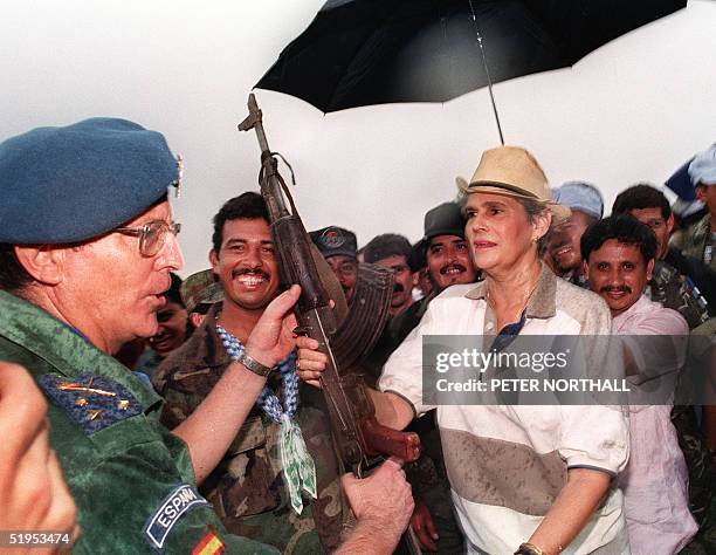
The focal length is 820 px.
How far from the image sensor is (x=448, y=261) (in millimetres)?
4137

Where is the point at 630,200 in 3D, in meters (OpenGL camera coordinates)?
(1.25, 0.35, -3.76)

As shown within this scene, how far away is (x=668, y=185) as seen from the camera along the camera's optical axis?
379cm

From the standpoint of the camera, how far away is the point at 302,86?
3.36 meters

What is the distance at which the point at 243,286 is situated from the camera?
322 cm

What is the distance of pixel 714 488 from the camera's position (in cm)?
357

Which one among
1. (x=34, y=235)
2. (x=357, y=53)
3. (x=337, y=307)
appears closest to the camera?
(x=34, y=235)

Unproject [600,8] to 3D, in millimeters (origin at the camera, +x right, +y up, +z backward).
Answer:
(1024, 1133, -3449)

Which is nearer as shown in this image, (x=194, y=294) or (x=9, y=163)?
(x=9, y=163)

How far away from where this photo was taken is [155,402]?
166 centimetres

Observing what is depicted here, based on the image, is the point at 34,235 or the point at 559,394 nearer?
the point at 34,235

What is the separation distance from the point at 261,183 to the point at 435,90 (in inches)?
51.8

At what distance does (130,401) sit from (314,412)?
5.90 ft

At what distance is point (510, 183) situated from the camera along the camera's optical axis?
8.79ft

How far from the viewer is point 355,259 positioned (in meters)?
3.94

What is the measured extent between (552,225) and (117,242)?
5.31 feet

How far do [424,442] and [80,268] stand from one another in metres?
2.57

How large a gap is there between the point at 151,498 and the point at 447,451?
1.51 metres

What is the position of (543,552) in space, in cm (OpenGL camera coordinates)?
(48, -72, -213)

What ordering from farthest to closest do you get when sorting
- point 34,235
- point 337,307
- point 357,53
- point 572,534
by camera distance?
point 357,53 → point 337,307 → point 572,534 → point 34,235

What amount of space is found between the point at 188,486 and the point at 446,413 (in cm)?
137

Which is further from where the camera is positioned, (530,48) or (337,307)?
(530,48)

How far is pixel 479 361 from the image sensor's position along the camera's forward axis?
8.73 ft
